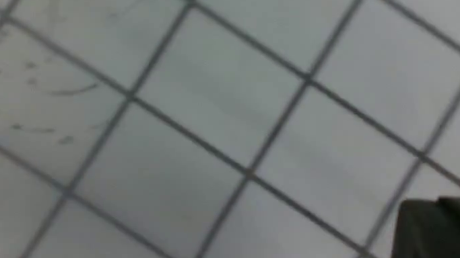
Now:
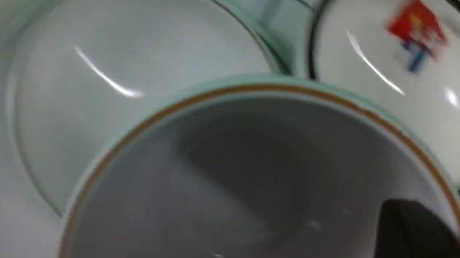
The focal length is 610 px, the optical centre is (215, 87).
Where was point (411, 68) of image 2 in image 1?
out of view
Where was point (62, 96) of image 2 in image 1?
out of view
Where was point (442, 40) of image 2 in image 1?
out of view
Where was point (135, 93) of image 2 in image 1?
out of view
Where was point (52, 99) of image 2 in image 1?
out of view
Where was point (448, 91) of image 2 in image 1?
out of view
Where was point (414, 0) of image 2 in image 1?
out of view
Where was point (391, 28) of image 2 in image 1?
out of view
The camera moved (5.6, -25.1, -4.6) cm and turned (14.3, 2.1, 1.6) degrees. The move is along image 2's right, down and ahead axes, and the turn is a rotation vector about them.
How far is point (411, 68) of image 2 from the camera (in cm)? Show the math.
In image 1: out of view, so can't triangulate
Depth ~ 30.9 cm
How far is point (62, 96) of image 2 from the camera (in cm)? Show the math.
In image 1: out of view, so can't triangulate
Depth ~ 29.1 cm
